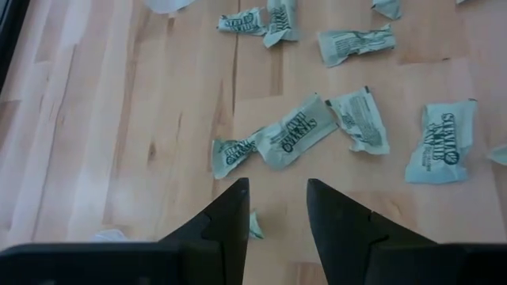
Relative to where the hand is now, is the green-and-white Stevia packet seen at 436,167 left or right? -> right
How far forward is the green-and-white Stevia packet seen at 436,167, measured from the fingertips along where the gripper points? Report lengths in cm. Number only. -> 4.8
